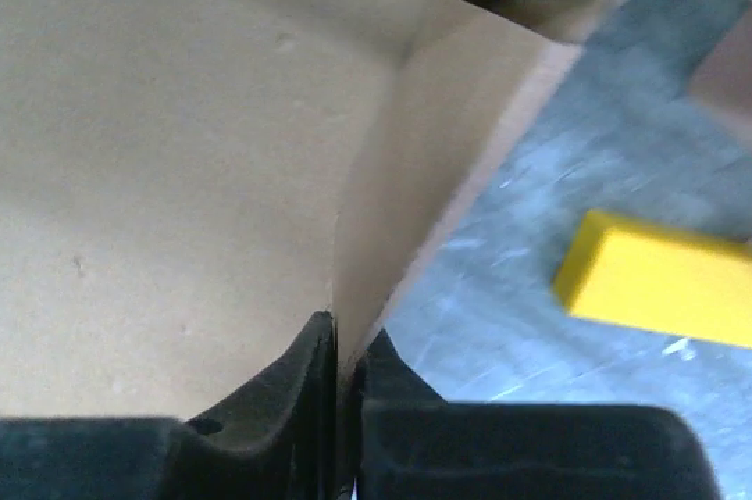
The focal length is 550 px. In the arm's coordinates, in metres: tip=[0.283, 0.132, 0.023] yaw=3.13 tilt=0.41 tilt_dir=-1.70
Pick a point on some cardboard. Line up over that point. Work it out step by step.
Cardboard: at (199, 136)
Spot straight below the gripper: (356, 291)
Offset right in the picture ~ -0.040 m
Offset up in the picture ~ 0.048 m
Picture right, in the arm's axes = (cos(yaw), sin(yaw)) = (cos(3.13), sin(3.13)) = (-1.000, 0.012)
Picture up, in the arm's axes = (-sin(yaw), cos(yaw)) = (-0.012, -1.000)
Move = offset right * picture right + offset up * picture up = -0.040 * (-1.000, 0.012) + 0.048 * (-0.012, -1.000) = (0.039, -0.048) m
New position = tip + move = (0.283, 0.132) + (0.039, -0.048) = (0.322, 0.084) m
Length of the move = sqrt(0.039**2 + (-0.048)**2) = 0.062 m
Lined up already (within 0.02 m)? 0.062 >= 0.02, so no
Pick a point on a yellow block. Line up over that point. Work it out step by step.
Yellow block: at (634, 274)
Spot straight below the gripper: (356, 291)
Offset right in the picture ~ 0.077 m
Offset up in the picture ~ 0.010 m
Picture right, in the arm's axes = (cos(yaw), sin(yaw)) = (cos(3.13), sin(3.13)) = (-1.000, 0.012)
Picture up, in the arm's axes = (-sin(yaw), cos(yaw)) = (-0.012, -1.000)
Move = offset right * picture right + offset up * picture up = 0.077 * (-1.000, 0.012) + 0.010 * (-0.012, -1.000) = (-0.077, -0.009) m
New position = tip + move = (0.283, 0.132) + (-0.077, -0.009) = (0.206, 0.123) m
Length of the move = sqrt((-0.077)**2 + (-0.009)**2) = 0.078 m
Lined up already (within 0.02 m)? 0.078 >= 0.02, so no
